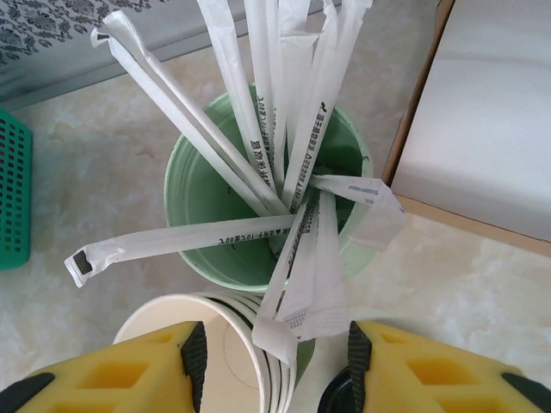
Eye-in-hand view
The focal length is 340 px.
[request] How far back from the lens is the surface at [263, 85]? Answer in mm. No need to be exact. Digits only.
[reply] 162
[request] the depth at the surface at [289, 48]? Answer in mm. No need to be exact. Digits only.
[reply] 132
[request] Give the depth of the surface at [28, 135] relative to the camera. Answer in mm. No need to be exact. Digits only.
[reply] 456
[request] how far is the surface at [263, 85] from the surface at [275, 67] in real life
Answer in mm. No need to be exact. Digits only.
[reply] 17
[request] Which is more close to camera, the surface at [173, 189] or the surface at [275, 67]?
[reply] surface at [275, 67]
[request] dist the surface at [28, 135] to the surface at [505, 156]? Answer in mm. No need to be exact. Digits only.
[reply] 552
[request] camera to the surface at [505, 156] distance pls
Answer in mm. No need to be exact. Digits only.
[reply] 251
